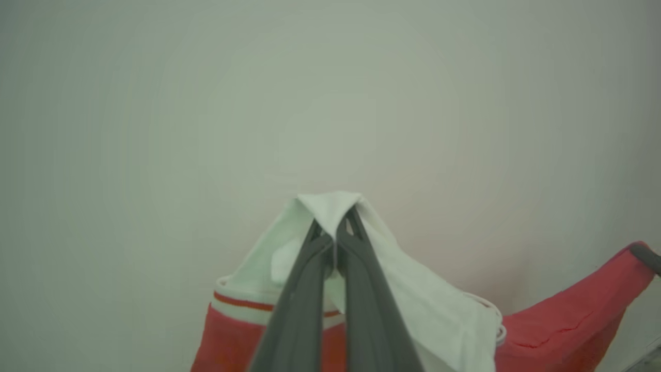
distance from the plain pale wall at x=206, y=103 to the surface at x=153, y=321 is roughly 7.6 inches
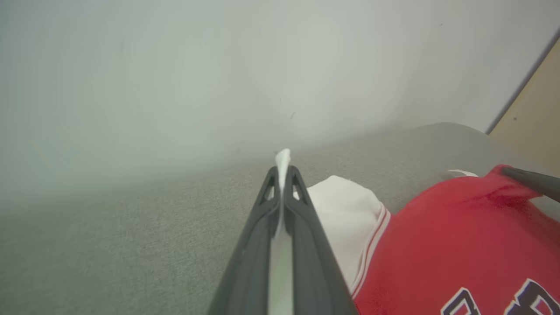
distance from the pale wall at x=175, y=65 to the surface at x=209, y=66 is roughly 1.9 inches
